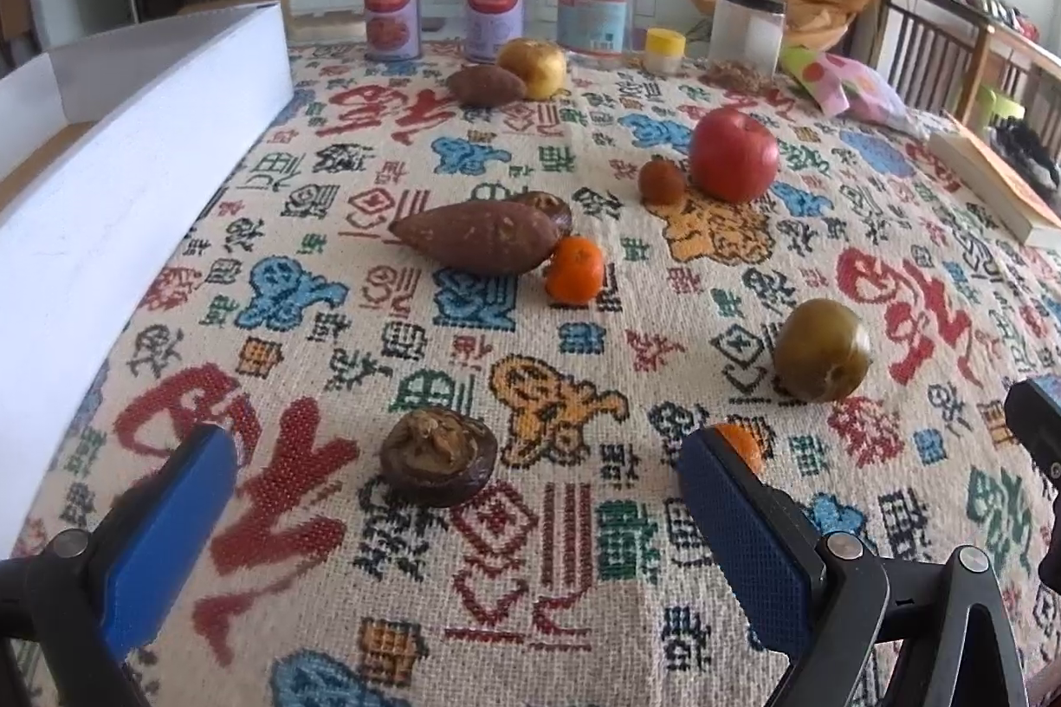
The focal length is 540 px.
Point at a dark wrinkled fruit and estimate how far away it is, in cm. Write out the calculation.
Pixel: (436, 453)
Edges: (385, 439), (490, 478)
Size in pixels = √((490 − 385)² + (478 − 439)²) = 112 px
True size ≈ 3.9 cm
Depth = focal length × true size / size in pixels = 540 × 3.9 / 112 = 18.8 cm
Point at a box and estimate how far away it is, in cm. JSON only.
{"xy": [27, 258], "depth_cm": 17.1}
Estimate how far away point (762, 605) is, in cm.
6.5
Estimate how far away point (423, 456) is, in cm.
17.5
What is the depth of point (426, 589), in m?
0.157
